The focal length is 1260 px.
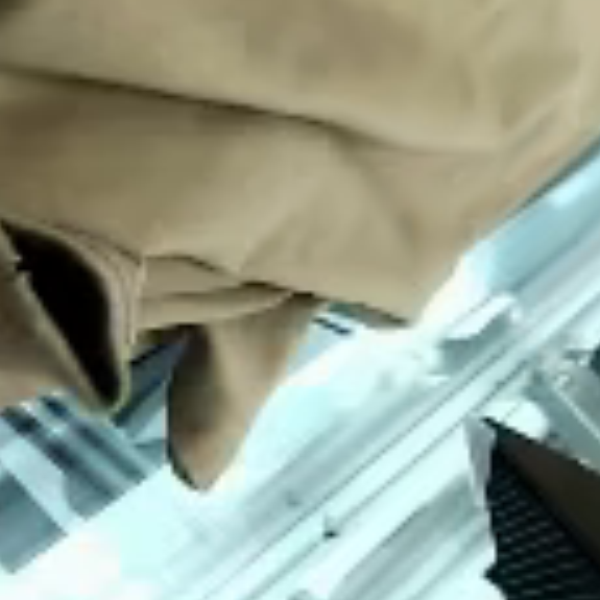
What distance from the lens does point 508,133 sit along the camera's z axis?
17.48 inches

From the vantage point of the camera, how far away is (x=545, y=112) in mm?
461

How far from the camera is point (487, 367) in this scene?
553 mm

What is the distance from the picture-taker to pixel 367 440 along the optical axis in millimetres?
502

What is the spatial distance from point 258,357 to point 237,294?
0.037 meters

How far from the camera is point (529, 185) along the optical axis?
0.491 metres

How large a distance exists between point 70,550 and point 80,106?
0.498ft

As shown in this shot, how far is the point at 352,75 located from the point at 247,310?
77mm

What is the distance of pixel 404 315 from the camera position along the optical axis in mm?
452

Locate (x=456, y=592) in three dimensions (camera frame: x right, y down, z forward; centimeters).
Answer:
(7.7, 14.5, 63.1)

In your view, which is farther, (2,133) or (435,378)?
(435,378)

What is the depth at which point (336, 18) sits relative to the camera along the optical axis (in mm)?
325

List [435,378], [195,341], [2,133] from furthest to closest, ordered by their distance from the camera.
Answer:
[435,378]
[195,341]
[2,133]

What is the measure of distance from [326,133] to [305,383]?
0.114m

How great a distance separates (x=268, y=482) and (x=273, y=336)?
0.261 ft

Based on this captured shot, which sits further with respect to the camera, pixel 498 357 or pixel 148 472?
pixel 498 357

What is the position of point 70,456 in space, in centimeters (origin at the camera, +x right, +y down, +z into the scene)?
(-6.4, 4.4, 34.8)

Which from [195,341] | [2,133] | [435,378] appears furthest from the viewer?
[435,378]

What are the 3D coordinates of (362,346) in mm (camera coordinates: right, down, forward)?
(22, 17, 454)

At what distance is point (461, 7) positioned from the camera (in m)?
0.382

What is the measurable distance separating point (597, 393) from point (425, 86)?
0.222 metres

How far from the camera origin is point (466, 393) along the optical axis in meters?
0.542
